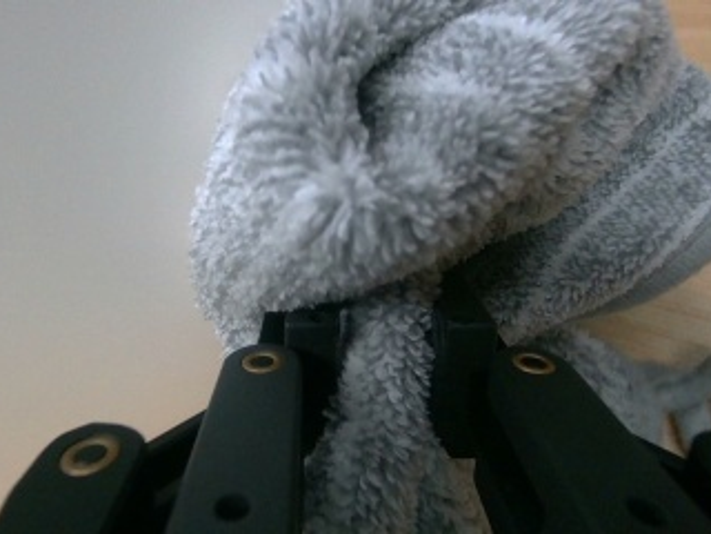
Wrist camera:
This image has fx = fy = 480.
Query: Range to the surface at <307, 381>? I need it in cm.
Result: 7.8 centimetres
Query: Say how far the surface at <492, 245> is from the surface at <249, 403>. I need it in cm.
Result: 6.0 centimetres
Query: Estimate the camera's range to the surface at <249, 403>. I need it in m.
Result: 0.063 metres
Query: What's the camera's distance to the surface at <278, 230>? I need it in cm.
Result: 7.4 centimetres
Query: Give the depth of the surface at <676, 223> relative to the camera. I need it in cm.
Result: 9.5 centimetres
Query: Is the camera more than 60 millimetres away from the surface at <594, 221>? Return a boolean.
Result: true
